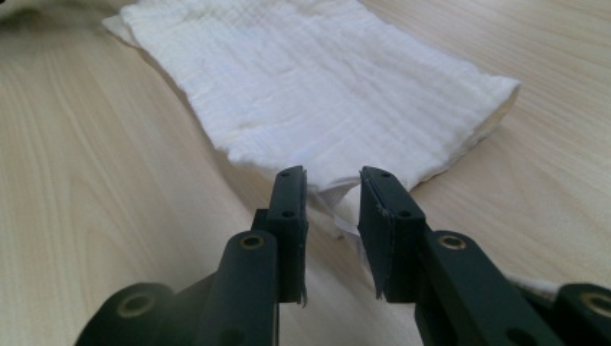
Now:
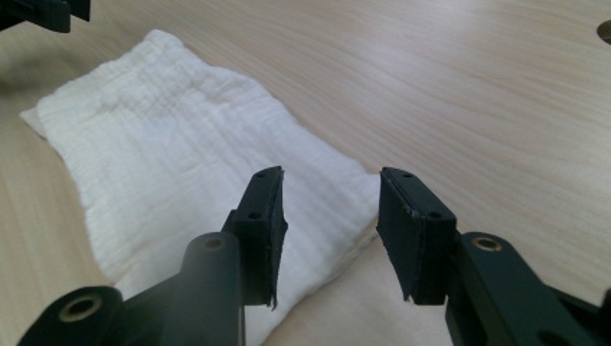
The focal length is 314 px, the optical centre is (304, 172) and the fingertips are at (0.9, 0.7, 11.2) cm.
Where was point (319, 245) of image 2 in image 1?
[435, 136]
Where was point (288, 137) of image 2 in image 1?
[396, 40]
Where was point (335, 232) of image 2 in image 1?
[454, 122]
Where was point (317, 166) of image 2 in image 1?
[431, 64]
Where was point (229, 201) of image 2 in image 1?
[332, 99]
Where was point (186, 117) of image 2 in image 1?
[277, 27]
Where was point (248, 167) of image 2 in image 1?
[349, 71]
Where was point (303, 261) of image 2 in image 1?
[421, 148]
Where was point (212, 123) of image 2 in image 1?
[306, 32]
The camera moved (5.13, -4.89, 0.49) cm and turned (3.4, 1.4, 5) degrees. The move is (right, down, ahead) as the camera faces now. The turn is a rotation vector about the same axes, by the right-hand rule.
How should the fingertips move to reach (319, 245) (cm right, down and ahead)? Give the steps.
In image 1: (435, 136)
Lens distortion: small
Corrected for the turn = (435, 136) rotated by (-3.4, -1.4, -5) degrees = (423, 144)
Disparity in x = 423 − 319 = 104 px
Pixels from centre = 423 − 304 = 119 px
Depth = (focal length × move right − pixels from centre × move ahead) / disparity = (314 × 5.13 − 119 × 0.49) / 104 = (1610.82 − 58.31) / 104 = 1552.51 / 104 = 14.9 cm
Right of the camera = (x − centre x) × depth / focal length = (319 − 304) × 14.9 / 314 = 0.7 cm
Down from the camera = (y − centre y) × depth / focal length = (245 − 172) × 14.9 / 314 = 3.5 cm
From the fingertips = (right, down, depth) − fingertips = (0.7, 3.5, 14.9) − (0.9, 0.7, 11.2) = (-0.2, 2.8, 3.7) cm
Would the fingertips close on that exact spot? no
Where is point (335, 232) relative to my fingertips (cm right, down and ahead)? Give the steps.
In image 1: (454, 122)
Lens distortion: small
Corrected for the turn = (454, 122) rotated by (-3.4, -1.4, -5) degrees = (439, 129)
Disparity in x = 439 − 335 = 104 px
Pixels from centre = 439 − 304 = 135 px
Depth = (focal length × move right − pixels from centre × move ahead) / disparity = (314 × 5.13 − 135 × 0.49) / 104 = (1610.82 − 66.15) / 104 = 1544.67 / 104 = 14.9 cm
Right of the camera = (x − centre x) × depth / focal length = (335 − 304) × 14.9 / 314 = 1.5 cm
Down from the camera = (y − centre y) × depth / focal length = (232 − 172) × 14.9 / 314 = 2.8 cm
From the fingertips = (right, down, depth) − fingertips = (1.5, 2.8, 14.9) − (0.9, 0.7, 11.2) = (0.6, 2.1, 3.7) cm
Would the fingertips close on that exact spot? no
